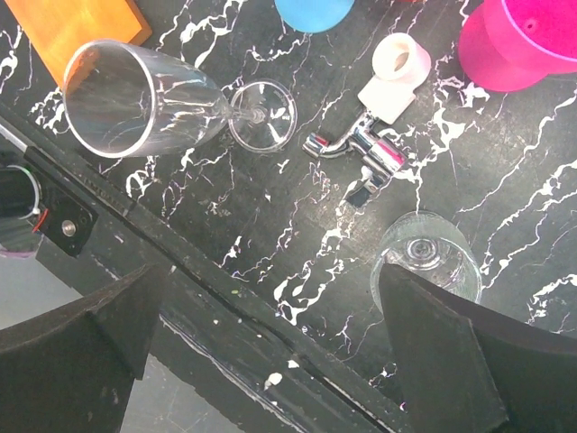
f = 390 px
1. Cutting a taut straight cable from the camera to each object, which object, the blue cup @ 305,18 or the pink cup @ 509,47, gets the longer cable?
the blue cup
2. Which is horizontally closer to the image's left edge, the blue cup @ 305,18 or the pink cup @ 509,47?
the blue cup
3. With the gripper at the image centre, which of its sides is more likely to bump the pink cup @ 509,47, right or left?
right
